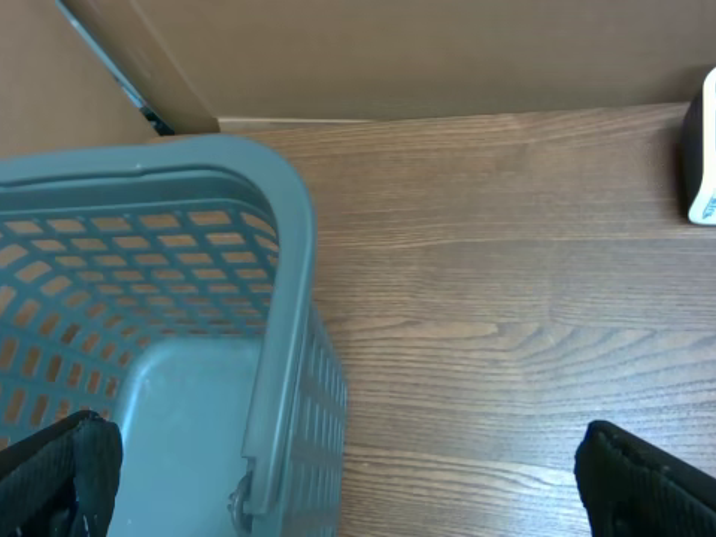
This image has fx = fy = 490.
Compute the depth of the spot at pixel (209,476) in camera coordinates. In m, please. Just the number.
0.432

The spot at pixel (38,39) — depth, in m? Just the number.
0.545

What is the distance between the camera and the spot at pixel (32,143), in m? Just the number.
0.541

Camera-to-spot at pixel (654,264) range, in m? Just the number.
0.455

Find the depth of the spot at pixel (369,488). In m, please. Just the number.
0.424

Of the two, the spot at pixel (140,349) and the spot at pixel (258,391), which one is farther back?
spot at pixel (140,349)

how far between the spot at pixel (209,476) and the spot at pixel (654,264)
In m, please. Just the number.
0.452

